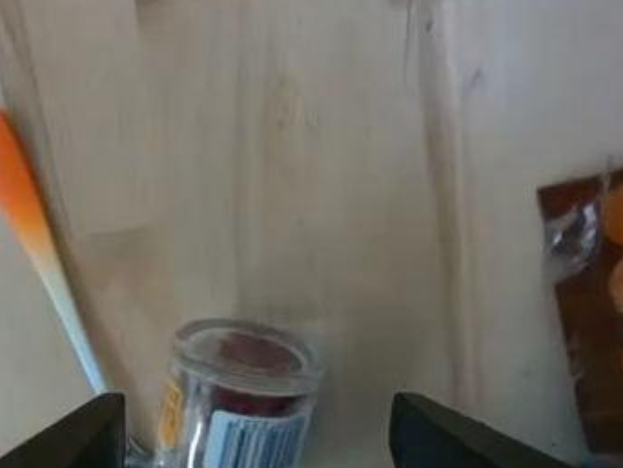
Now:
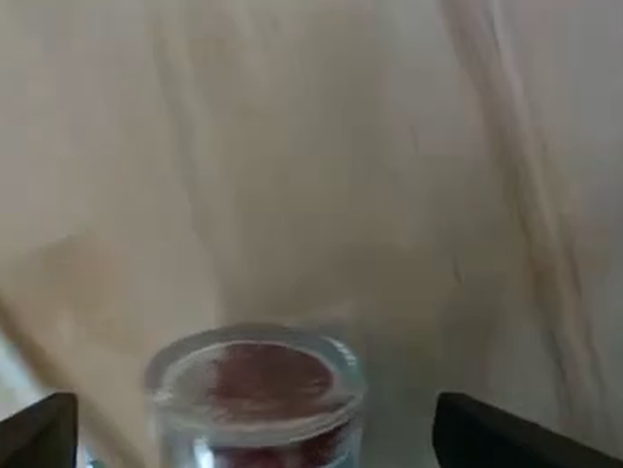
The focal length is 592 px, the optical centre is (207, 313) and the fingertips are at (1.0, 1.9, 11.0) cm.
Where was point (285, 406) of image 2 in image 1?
[266, 372]
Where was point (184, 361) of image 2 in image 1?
[202, 333]
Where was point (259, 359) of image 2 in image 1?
[253, 344]
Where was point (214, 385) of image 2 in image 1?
[219, 352]
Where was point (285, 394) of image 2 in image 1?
[268, 366]
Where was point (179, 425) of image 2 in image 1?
[192, 368]
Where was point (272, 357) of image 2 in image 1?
[262, 345]
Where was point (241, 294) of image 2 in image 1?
[250, 298]
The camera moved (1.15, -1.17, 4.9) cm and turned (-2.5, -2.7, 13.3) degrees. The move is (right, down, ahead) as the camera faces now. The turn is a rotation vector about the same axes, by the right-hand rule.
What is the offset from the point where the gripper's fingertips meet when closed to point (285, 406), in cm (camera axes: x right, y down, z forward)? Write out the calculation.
In image 1: (266, 372)
Lens distortion: small
Without the rotation = (266, 372) rotated by (2.5, 2.7, -13.3) degrees = (303, 328)
Disparity in y = 328 - 406 = -78 px
Pixels from centre = 328 - 313 = 15 px
Depth = (focal length * move down - pixels from centre * move ahead) / disparity = (592 * (-1.17) - 15 * 4.9) / (-78) = (-692.64 - 73.5) / (-78) = -766.14 / (-78) = 9.8 cm
Right of the camera = (x - centre x) * depth / focal length = (285 - 207) * 9.8 / 592 = 1.3 cm
Down from the camera = (y - centre y) * depth / focal length = (406 - 313) * 9.8 / 592 = 1.5 cm
From the fingertips = (right, down, depth) - fingertips = (1.3, 1.5, 9.8) - (1.0, 1.9, 11.0) = (0.3, -0.4, -1.2) cm
Would closing now pinch that exact spot? yes
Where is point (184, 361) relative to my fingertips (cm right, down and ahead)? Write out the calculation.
In image 1: (202, 333)
Lens distortion: small
Without the rotation = (202, 333) rotated by (2.5, 2.7, -13.3) degrees = (231, 305)
Disparity in y = 305 - 361 = -56 px
Pixels from centre = 305 - 313 = -8 px
Depth = (focal length * move down - pixels from centre * move ahead) / disparity = (592 * (-1.17) - (-8) * 4.9) / (-56) = (-692.64 - (-39.2)) / (-56) = -653.44 / (-56) = 11.7 cm
Right of the camera = (x - centre x) * depth / focal length = (184 - 207) * 11.7 / 592 = -0.5 cm
Down from the camera = (y - centre y) * depth / focal length = (361 - 313) * 11.7 / 592 = 0.9 cm
From the fingertips = (right, down, depth) - fingertips = (-0.5, 0.9, 11.7) - (1.0, 1.9, 11.0) = (-1.5, -1.0, 0.7) cm
Would closing now pinch that exact spot? maybe
